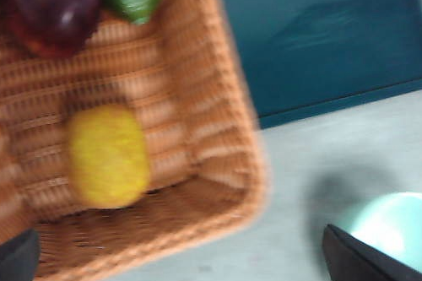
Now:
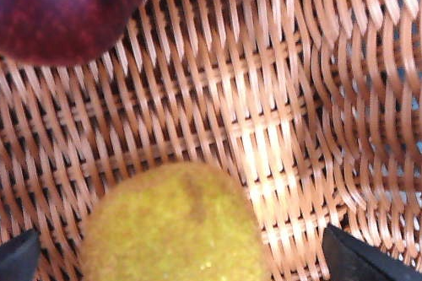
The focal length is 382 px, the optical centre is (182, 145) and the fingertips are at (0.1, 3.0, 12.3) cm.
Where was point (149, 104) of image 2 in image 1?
[88, 88]
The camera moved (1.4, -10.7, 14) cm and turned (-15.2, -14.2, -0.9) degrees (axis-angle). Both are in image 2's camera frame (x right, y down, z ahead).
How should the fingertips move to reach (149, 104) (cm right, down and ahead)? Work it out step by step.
In image 1: (88, 88)
Lens distortion: small
Corrected for the turn = (88, 88) rotated by (15.2, 14.2, 0.9) degrees = (183, -20)
Shift in y = -20 - 104 = -124 px
Pixels from centre = -20 - 145 = -165 px
Depth = (focal length · move down - pixels from centre · move ahead) / shift = (382 · (-10.7) - (-165) · 14) / (-124) = (-4087.4 - (-2310)) / (-124) = -1777.4 / (-124) = 14.3 cm
Right of the camera = (x - centre x) · depth / focal length = (149 - 182) · 14.3 / 382 = -1.2 cm
Down from the camera = (y - centre y) · depth / focal length = (104 - 145) · 14.3 / 382 = -1.5 cm
From the fingertips = (right, down, depth) - fingertips = (-1.2, -1.5, 14.3) - (0.1, 3.0, 12.3) = (-1.3, -4.5, 2.0) cm
Would the fingertips close on that exact spot? no
